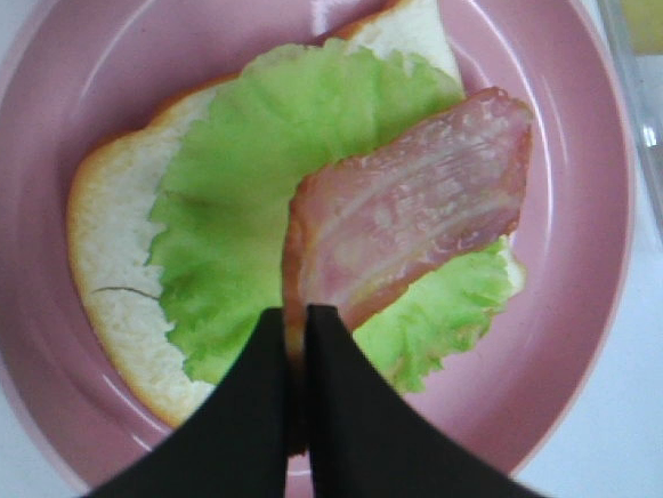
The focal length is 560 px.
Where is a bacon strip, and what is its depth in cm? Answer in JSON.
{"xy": [382, 217], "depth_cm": 14.3}
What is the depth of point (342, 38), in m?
0.17
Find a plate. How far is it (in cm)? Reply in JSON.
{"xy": [131, 30], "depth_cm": 16.2}
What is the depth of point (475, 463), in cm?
6.6
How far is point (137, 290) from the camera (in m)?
0.15
